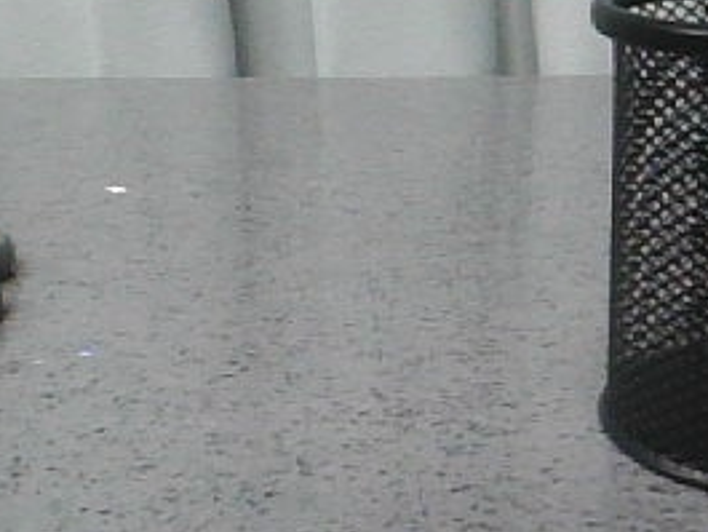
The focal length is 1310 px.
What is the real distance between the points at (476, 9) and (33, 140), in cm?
25.7
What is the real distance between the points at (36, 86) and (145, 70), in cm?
7.7
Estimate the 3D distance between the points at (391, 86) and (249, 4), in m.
0.098
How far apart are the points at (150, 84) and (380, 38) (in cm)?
12.0
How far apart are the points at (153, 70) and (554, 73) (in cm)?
20.6
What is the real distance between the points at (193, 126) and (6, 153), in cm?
12.3
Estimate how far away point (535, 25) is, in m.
0.713
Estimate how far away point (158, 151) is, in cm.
68.2
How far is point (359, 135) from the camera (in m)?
0.683
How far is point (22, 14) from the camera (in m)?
0.697
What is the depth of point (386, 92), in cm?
67.7
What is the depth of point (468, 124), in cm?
68.8
